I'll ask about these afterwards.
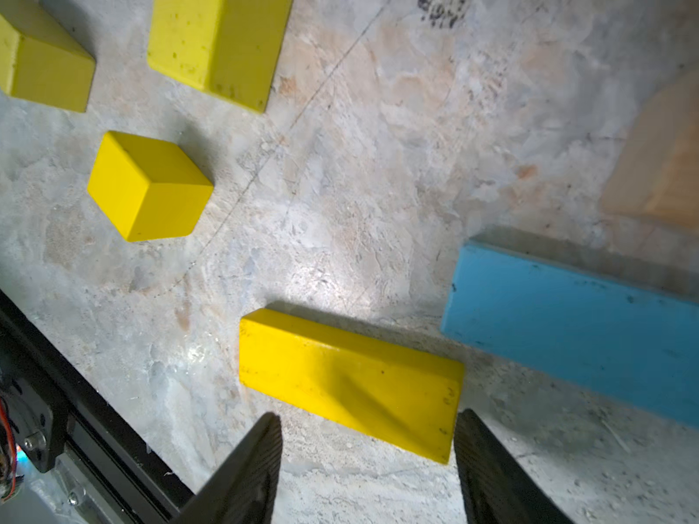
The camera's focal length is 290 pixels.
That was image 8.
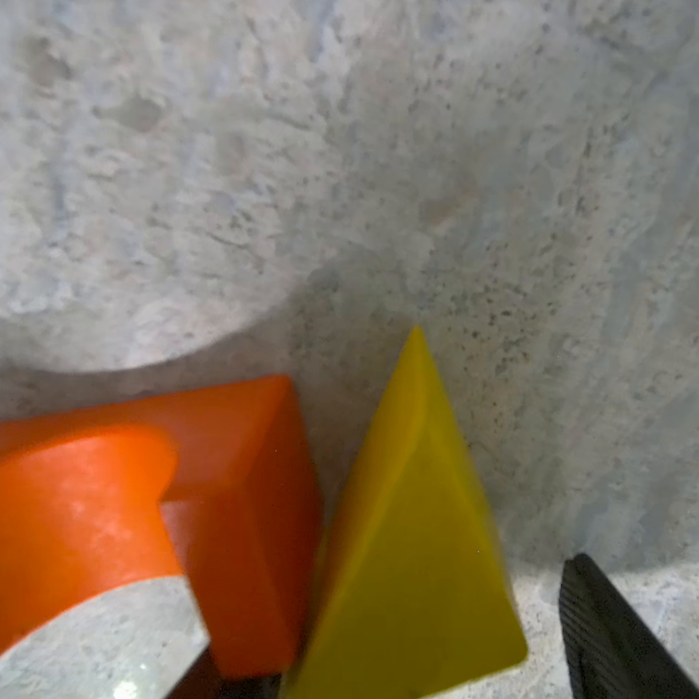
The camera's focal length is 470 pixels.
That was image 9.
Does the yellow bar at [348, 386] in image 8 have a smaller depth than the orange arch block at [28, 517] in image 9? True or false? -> False
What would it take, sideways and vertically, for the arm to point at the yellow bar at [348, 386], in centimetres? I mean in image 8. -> left 0.4, then up 0.2
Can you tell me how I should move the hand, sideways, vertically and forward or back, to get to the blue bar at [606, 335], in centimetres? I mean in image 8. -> right 6.4, then up 3.7, then back 0.1
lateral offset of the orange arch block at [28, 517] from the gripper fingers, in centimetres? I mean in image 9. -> left 5.6
